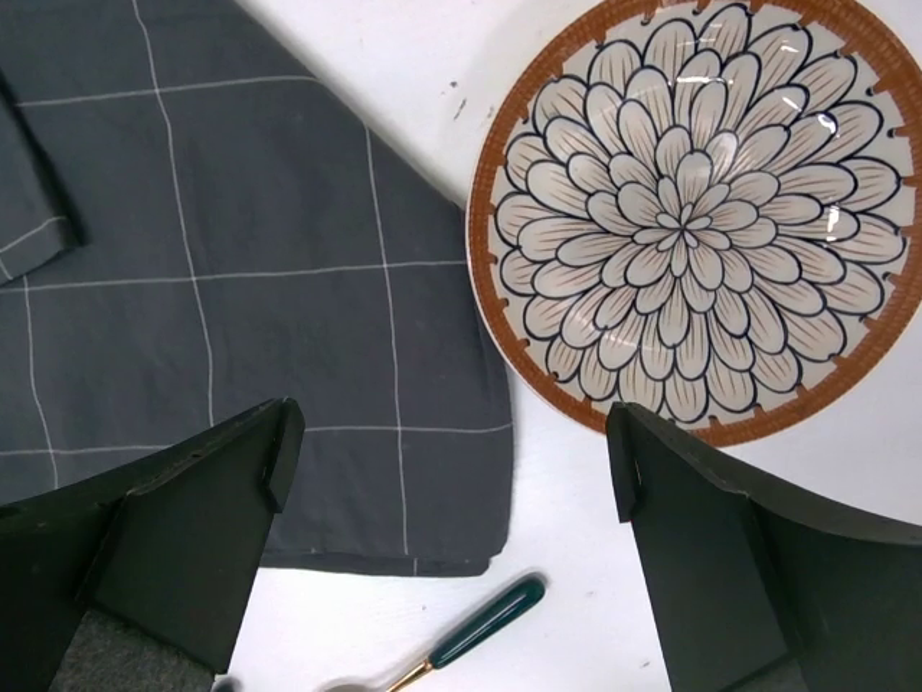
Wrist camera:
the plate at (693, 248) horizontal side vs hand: Right
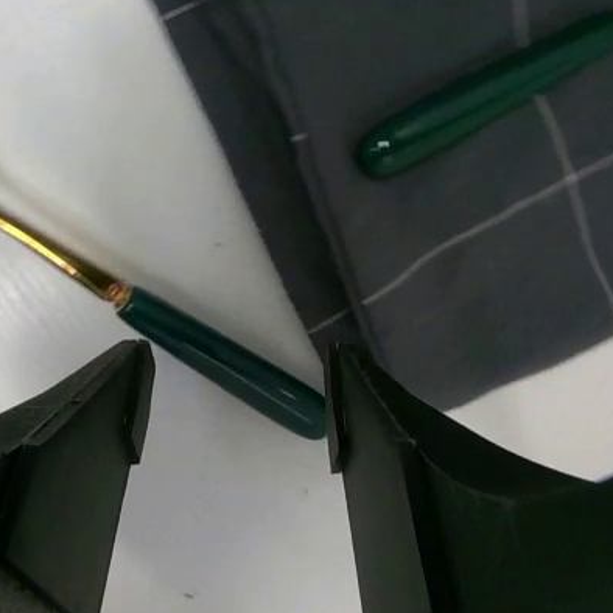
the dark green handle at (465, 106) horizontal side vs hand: Right
